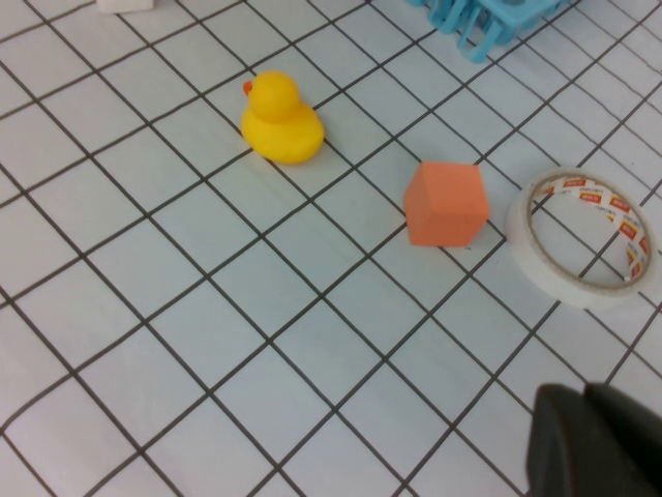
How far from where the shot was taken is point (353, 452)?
0.309 meters

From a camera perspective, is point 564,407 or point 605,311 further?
point 605,311

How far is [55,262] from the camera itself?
12.66 inches

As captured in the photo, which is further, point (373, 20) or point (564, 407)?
point (373, 20)

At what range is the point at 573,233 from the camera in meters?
0.413

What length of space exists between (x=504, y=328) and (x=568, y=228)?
9.6 cm

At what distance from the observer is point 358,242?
0.370m

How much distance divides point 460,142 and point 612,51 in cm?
19.2

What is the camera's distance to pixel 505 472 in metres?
0.324

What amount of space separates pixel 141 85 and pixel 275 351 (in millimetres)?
189

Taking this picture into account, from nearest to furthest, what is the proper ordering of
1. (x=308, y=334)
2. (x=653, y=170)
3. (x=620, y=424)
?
(x=620, y=424) < (x=308, y=334) < (x=653, y=170)

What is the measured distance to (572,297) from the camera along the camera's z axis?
0.378m

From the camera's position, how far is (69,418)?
287 millimetres

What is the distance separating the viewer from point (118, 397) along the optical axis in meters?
0.296

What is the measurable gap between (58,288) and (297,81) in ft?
0.676

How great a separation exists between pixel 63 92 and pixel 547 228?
31.2 centimetres

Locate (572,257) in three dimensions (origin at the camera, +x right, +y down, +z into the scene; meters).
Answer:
(0.160, 0.001, 0.403)

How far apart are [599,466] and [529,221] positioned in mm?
316

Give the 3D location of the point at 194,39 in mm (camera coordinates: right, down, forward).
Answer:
(-84, -143, 418)

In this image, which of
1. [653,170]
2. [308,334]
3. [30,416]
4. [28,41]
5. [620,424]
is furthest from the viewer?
[653,170]

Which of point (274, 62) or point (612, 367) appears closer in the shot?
point (612, 367)

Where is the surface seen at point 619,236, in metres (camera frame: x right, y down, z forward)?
(0.198, -0.012, 0.421)

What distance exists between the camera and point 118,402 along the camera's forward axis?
0.295 meters
